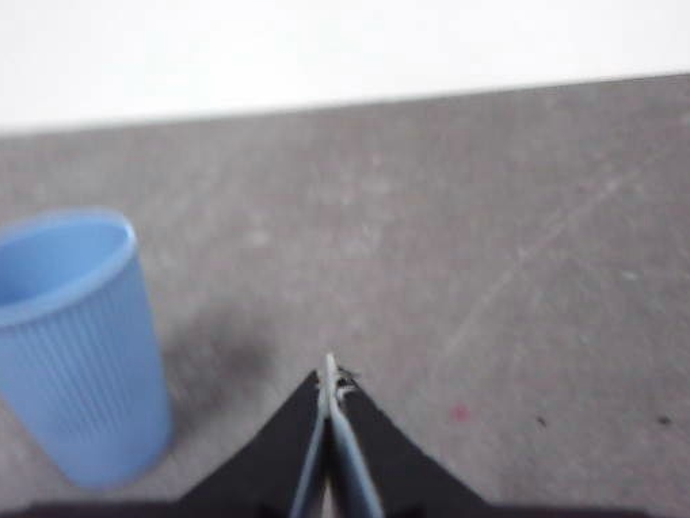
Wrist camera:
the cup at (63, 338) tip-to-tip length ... 12.3 cm
